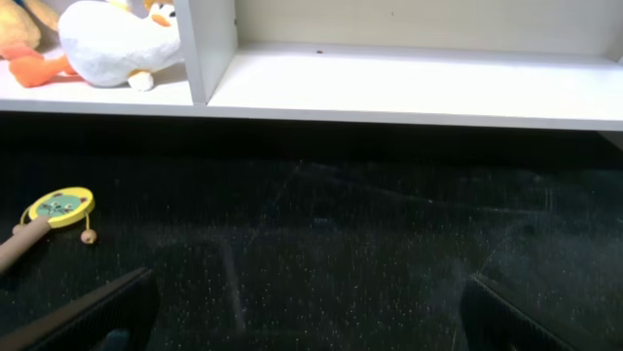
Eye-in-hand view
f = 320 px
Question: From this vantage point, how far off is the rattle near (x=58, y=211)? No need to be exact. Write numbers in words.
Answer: Two hundred eighty-eight millimetres.

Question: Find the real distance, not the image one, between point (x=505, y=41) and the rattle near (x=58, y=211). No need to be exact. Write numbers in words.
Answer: Five hundred sixty-five millimetres.

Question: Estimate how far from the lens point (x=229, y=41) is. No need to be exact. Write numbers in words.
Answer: Three hundred sixty-nine millimetres.

